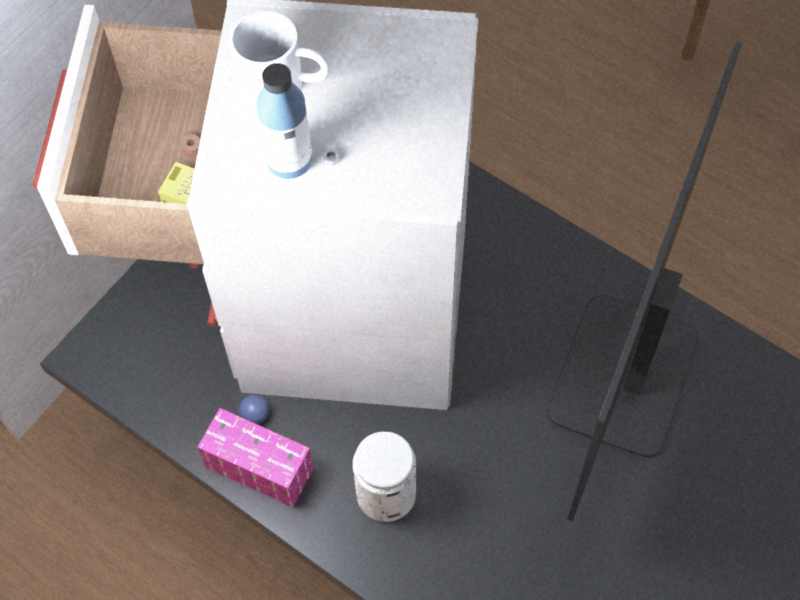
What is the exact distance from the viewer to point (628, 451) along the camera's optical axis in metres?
1.907

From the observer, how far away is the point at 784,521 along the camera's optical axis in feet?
6.104

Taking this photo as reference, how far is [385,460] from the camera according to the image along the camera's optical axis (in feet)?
5.775

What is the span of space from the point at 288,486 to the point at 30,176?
0.764m

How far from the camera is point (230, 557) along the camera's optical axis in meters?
2.573

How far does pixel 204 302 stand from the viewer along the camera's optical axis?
79.74 inches

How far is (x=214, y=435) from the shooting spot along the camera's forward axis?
1842 millimetres

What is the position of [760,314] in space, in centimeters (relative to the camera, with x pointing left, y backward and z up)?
(-74.0, -279.6, -3.0)

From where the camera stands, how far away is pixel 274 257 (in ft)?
5.206

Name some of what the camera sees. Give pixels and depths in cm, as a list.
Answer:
- gear (190, 141): 172.8 cm
- ball (254, 409): 190.1 cm

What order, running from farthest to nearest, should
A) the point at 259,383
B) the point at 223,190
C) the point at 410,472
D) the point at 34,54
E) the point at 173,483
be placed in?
the point at 173,483 > the point at 34,54 > the point at 259,383 > the point at 410,472 > the point at 223,190

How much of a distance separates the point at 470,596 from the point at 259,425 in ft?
1.258

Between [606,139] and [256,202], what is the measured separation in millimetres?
1639

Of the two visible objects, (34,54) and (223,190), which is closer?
(223,190)

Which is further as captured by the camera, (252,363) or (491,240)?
(491,240)

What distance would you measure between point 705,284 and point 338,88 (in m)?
1.460

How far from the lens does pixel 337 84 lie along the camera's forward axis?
1571 millimetres

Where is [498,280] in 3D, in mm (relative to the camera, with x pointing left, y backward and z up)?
(-147, -2037, 29)
